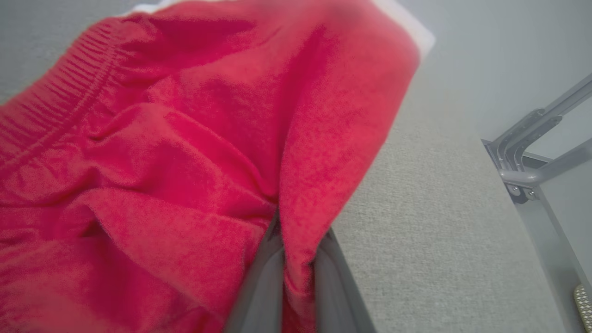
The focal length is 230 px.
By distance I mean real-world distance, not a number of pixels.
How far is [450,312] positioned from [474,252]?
53mm

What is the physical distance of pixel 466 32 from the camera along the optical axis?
18.33 inches

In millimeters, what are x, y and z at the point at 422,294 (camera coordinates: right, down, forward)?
(75, 64, 133)

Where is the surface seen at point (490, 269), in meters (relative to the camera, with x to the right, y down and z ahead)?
(0.136, 0.058, 0.154)

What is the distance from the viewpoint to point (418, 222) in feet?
0.522

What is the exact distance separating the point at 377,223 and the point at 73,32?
29.0 cm

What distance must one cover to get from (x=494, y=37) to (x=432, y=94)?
0.384 metres

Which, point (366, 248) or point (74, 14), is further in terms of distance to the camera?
point (74, 14)

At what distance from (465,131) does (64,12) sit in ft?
1.382

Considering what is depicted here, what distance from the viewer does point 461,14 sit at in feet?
1.442

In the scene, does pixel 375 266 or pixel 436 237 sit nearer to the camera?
pixel 375 266

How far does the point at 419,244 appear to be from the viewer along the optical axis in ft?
0.491

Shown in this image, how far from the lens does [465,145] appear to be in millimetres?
229

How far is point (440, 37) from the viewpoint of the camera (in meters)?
0.478

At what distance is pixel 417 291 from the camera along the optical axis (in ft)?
0.436

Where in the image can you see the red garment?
(162, 161)

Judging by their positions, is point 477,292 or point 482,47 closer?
point 477,292

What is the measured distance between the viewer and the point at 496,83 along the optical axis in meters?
0.544
